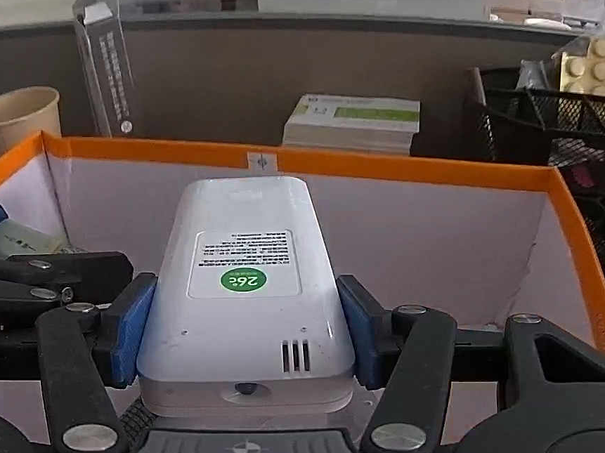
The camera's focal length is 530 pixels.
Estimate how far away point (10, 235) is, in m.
0.225
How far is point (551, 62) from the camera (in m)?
0.320
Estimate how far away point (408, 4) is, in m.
0.358
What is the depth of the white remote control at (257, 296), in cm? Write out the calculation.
Actual size ≈ 4.3 cm
Edges: (152, 303), (337, 292)
Size in the image = √((337 − 152)² + (303 − 292)²) = 185 px
Distance from the camera = focal length × actual size / size in the image = 530 × 4.3 / 185 = 12.3 cm
